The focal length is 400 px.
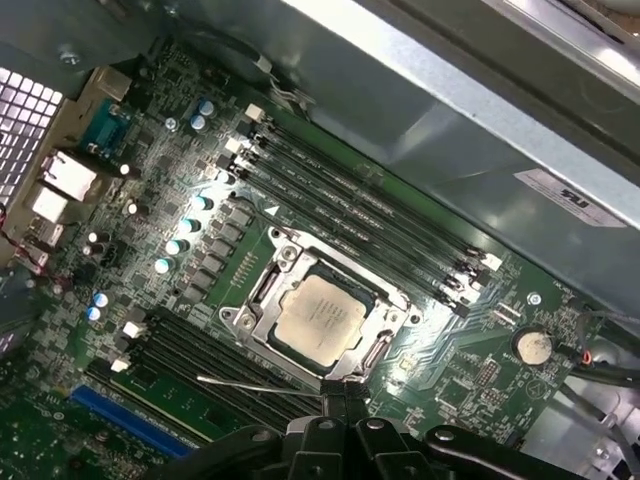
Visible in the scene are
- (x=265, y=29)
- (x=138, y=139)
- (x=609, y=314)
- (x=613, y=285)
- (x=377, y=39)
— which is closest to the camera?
(x=377, y=39)

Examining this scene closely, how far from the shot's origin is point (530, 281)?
229mm

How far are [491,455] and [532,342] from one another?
0.491 ft

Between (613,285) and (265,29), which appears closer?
(265,29)

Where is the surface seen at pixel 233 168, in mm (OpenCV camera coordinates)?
(-47, -41, 213)

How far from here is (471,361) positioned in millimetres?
234

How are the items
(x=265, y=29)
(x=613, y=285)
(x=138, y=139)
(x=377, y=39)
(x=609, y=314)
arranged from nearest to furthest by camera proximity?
(x=377, y=39) < (x=265, y=29) < (x=613, y=285) < (x=609, y=314) < (x=138, y=139)

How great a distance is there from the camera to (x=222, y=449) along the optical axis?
10.1cm

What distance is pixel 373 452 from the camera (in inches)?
3.95

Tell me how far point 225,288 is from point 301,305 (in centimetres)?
4.6

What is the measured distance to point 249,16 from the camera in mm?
133

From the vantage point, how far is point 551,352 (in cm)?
23.2

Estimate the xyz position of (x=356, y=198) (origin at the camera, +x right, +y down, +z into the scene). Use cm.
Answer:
(2.1, -2.6, 22.5)

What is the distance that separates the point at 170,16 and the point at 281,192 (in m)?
0.098

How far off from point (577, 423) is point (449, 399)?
0.092 m

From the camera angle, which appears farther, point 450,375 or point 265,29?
point 450,375

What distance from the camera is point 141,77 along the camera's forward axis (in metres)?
0.219

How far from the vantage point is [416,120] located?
0.431 feet

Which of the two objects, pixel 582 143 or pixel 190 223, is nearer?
pixel 582 143

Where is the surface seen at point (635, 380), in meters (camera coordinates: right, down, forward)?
(0.194, 0.083, 0.240)

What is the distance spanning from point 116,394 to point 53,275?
0.081 metres

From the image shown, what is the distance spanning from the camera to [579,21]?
238 mm

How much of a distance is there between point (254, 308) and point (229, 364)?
3.8 cm
